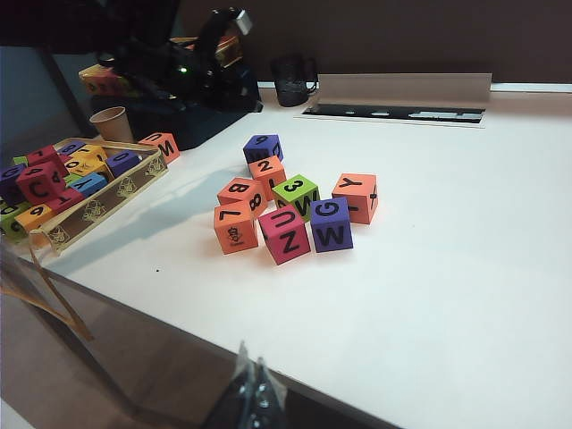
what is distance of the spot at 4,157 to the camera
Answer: About 2571 millimetres
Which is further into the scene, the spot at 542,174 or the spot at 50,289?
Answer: The spot at 50,289
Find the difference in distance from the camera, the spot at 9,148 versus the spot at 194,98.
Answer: About 2060 millimetres
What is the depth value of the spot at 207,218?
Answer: About 659 millimetres
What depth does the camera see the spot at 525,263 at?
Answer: About 457 millimetres
